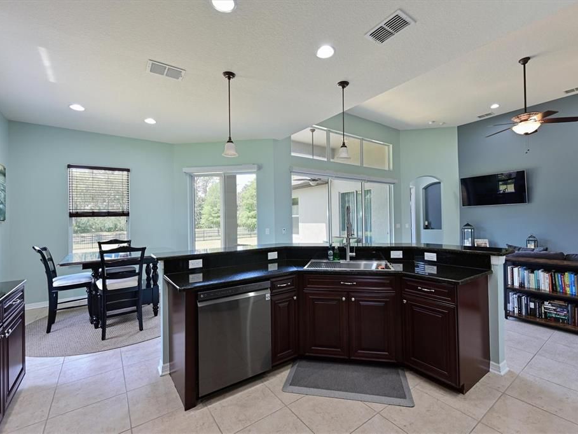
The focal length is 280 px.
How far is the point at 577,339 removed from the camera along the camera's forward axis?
2900 millimetres

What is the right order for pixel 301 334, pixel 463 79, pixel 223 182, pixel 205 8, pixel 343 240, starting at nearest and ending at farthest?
pixel 205 8, pixel 301 334, pixel 343 240, pixel 463 79, pixel 223 182

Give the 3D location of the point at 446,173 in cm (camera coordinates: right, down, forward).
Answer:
(385, -106, 661)

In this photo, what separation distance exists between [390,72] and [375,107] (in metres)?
3.01

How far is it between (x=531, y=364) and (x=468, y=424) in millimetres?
1234

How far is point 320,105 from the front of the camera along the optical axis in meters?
3.63

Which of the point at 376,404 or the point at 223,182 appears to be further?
the point at 223,182

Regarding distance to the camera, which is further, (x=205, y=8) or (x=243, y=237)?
(x=243, y=237)

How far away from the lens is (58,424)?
6.60 feet

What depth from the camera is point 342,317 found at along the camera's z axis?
8.32ft

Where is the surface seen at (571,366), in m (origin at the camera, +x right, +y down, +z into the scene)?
(2.56, 1.36, 2.39)

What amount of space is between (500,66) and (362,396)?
4505 mm

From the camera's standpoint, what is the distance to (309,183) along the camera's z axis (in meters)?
6.09

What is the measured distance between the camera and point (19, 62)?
2.71 metres

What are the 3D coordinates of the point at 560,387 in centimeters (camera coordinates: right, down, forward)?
(217, 136, 211)

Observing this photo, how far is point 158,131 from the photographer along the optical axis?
15.7 feet

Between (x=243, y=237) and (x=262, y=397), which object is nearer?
(x=262, y=397)

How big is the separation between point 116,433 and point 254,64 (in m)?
3.10

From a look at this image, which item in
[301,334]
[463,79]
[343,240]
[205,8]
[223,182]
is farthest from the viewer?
[223,182]

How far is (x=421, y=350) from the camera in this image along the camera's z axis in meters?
2.29

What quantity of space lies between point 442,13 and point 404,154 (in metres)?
5.38

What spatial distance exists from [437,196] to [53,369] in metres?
8.17

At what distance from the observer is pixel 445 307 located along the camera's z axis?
211 centimetres
